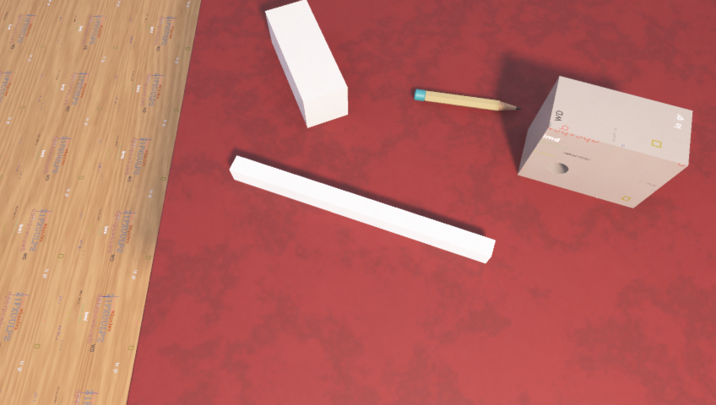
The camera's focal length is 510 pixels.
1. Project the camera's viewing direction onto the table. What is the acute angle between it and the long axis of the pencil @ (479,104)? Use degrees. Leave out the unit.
82
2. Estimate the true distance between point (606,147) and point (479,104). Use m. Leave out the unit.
0.136
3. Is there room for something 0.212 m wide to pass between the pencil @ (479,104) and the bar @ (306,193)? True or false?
False
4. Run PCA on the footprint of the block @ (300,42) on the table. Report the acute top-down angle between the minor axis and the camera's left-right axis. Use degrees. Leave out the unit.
22
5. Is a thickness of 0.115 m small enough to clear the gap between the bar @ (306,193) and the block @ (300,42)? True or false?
False
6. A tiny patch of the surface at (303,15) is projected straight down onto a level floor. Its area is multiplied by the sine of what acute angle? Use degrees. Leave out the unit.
90
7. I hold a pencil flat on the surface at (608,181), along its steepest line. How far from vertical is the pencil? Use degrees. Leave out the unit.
0
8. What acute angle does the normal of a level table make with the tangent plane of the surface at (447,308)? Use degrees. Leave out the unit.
90
